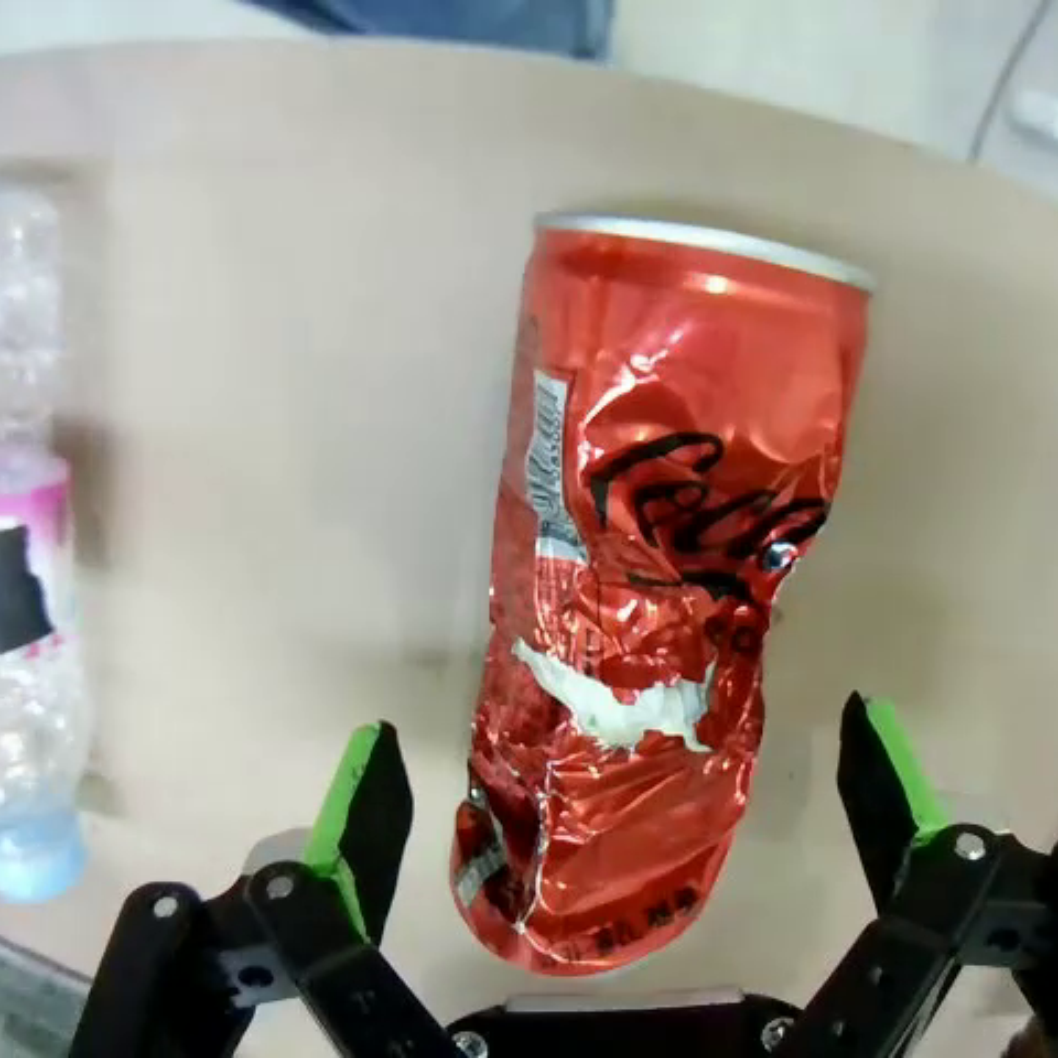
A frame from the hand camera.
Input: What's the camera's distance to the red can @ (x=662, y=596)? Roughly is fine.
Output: Approximately 11 cm.
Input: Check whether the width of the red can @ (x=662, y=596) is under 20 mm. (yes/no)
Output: No.
